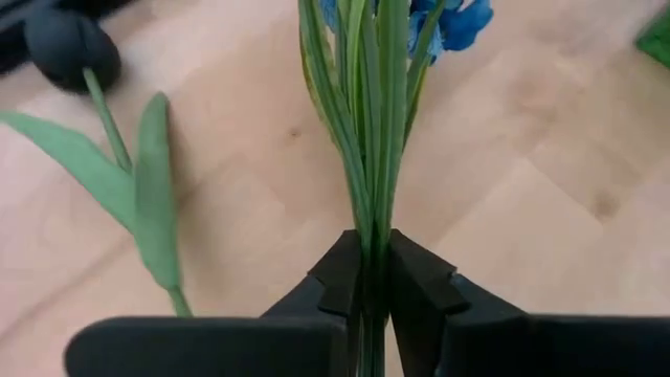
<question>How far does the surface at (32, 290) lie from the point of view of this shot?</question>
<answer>Around 0.137 m</answer>
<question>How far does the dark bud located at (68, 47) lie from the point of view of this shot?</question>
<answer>Around 0.148 m</answer>
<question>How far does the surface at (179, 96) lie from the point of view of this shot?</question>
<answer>Around 0.170 m</answer>
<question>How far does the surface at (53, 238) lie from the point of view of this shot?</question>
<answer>Around 0.145 m</answer>
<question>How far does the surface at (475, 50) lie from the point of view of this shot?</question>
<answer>Around 0.185 m</answer>
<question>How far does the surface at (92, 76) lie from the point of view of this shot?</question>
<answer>Around 0.153 m</answer>
